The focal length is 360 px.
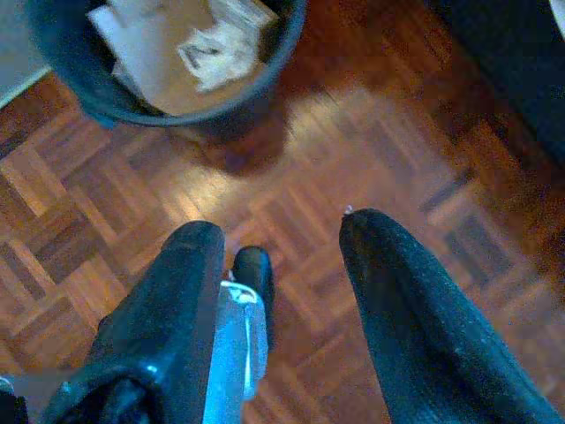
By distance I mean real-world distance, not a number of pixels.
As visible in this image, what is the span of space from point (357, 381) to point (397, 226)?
0.68 meters

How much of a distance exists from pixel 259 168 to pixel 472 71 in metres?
0.45

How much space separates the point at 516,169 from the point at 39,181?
898mm

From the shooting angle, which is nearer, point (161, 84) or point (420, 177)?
point (161, 84)

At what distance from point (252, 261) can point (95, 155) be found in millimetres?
348

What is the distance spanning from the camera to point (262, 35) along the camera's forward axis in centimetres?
48.8

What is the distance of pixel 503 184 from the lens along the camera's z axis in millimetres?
677

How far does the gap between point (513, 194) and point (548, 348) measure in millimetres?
309

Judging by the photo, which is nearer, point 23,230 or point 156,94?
point 156,94

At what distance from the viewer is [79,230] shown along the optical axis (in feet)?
2.15

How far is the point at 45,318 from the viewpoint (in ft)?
2.16

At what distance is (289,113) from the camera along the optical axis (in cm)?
66.0

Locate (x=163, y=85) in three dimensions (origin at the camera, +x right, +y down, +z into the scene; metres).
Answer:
(-0.168, -0.176, 0.504)

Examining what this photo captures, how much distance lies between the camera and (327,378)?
26.29 inches

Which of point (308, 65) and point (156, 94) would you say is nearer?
point (156, 94)

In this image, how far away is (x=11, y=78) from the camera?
25.12 inches

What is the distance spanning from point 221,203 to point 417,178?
373mm

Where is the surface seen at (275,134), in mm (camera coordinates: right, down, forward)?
(-11, -137, 660)

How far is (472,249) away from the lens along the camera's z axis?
0.68m

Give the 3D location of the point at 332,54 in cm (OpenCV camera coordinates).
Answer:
(9.5, -28.8, 66.1)

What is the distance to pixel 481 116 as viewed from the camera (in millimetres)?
673
